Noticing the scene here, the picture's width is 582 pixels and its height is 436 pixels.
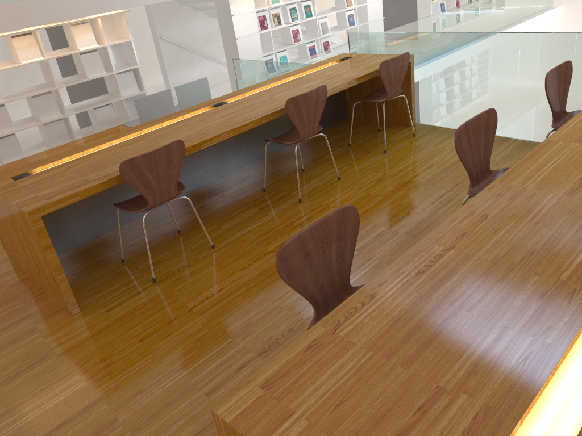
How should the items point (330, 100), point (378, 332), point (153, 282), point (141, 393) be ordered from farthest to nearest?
point (330, 100)
point (153, 282)
point (141, 393)
point (378, 332)

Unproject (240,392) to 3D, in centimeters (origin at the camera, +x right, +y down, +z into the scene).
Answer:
(-11, 39, 114)

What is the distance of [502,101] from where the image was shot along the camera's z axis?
377 cm

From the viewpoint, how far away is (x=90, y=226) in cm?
330

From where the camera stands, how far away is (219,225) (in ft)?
10.7

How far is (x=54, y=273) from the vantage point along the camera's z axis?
2459 mm

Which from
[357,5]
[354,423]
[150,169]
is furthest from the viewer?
[357,5]

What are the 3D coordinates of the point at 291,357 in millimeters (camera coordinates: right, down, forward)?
(1, 337, 1214)

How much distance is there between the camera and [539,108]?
11.8 ft

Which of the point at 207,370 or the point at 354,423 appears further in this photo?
the point at 207,370

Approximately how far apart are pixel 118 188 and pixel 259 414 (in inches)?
103

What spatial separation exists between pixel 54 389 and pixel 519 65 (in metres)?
3.49

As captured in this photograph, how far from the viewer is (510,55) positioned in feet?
11.8

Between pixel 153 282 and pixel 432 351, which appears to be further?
pixel 153 282

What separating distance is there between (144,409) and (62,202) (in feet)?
3.52

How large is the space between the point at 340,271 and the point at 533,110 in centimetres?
266

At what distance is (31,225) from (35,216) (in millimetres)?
51

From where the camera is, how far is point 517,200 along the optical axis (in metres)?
1.74

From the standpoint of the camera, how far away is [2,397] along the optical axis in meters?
2.11

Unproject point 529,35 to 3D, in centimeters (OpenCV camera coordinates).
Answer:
(163, -125, 343)

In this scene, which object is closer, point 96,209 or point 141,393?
point 141,393

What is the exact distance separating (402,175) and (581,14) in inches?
471

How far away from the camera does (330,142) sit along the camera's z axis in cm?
434
